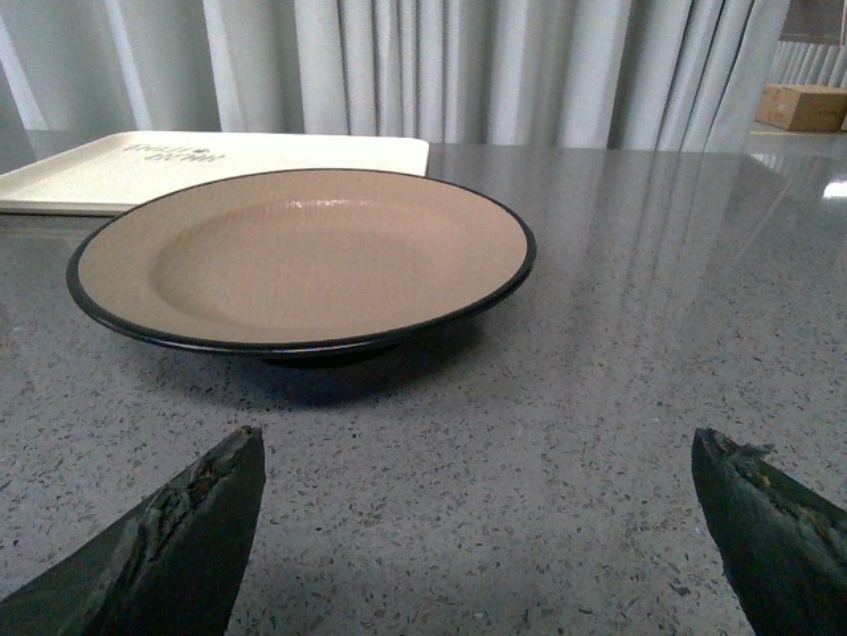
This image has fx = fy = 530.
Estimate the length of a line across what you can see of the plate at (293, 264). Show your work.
Actual size ≈ 20.2 cm
Opposite edges: (67, 274), (534, 255)
Size in the image = √((534 − 67)² + (274 − 255)²) = 467 px
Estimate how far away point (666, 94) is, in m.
0.650
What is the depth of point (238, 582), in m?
0.091
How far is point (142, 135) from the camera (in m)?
0.661
